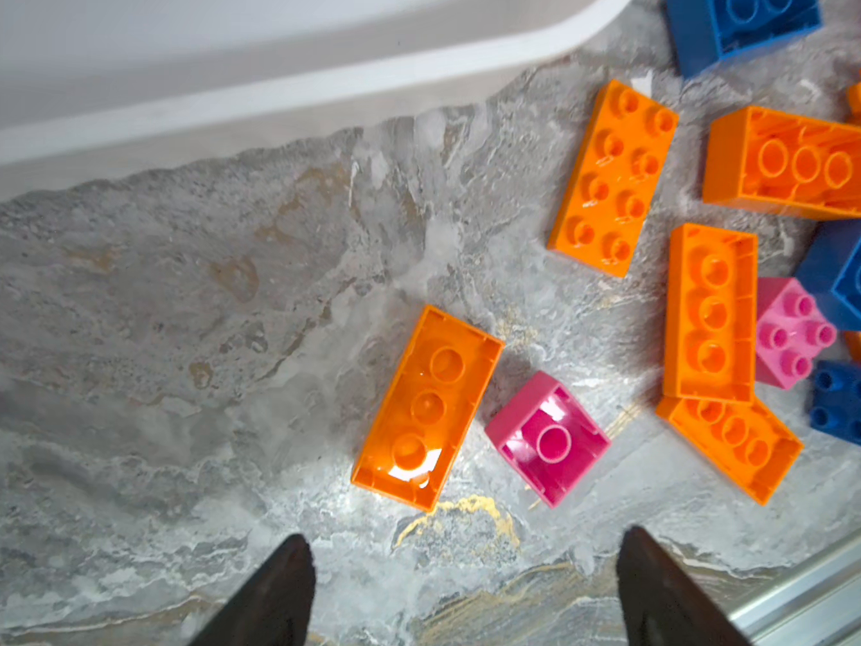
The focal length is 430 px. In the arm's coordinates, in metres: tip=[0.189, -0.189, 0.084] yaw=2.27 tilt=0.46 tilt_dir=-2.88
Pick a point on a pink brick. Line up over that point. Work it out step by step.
Pink brick: pixel (543, 434)
Where the gripper would land: (423, 450)
Offset right in the image ≈ 0.046 m
Offset up in the image ≈ 0.002 m
Image right, in the arm's axes = (cos(yaw), sin(yaw)) = (cos(2.27), sin(2.27)) = (-0.644, 0.765)
Image up, in the arm's axes = (-sin(yaw), cos(yaw)) = (-0.765, -0.644)
Move = offset right × image right + offset up × image up = 0.046 × (-0.644, 0.765) + 0.002 × (-0.765, -0.644) = (-0.031, 0.034) m
Goal = tip + move = (0.189, -0.189) + (-0.031, 0.034) = (0.158, -0.155) m
Length of the move = √((-0.031)² + 0.034²) = 0.046 m
Lined up already (within 0.02 m)? 0.046 ≥ 0.02, so no
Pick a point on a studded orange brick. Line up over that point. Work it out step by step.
Studded orange brick: pixel (710, 289)
Where the gripper would land: (423, 450)
Offset right in the image ≈ 0.117 m
Offset up in the image ≈ 0.053 m
Image right, in the arm's axes = (cos(yaw), sin(yaw)) = (cos(2.27), sin(2.27)) = (-0.644, 0.765)
Image up, in the arm's axes = (-sin(yaw), cos(yaw)) = (-0.765, -0.644)
Move = offset right × image right + offset up × image up = 0.117 × (-0.644, 0.765) + 0.053 × (-0.765, -0.644) = (-0.116, 0.055) m
Goal = tip + move = (0.189, -0.189) + (-0.116, 0.055) = (0.073, -0.134) m
Length of the move = √((-0.116)² + 0.055²) = 0.128 m
Lined up already (within 0.02 m)? 0.128 ≥ 0.02, so no
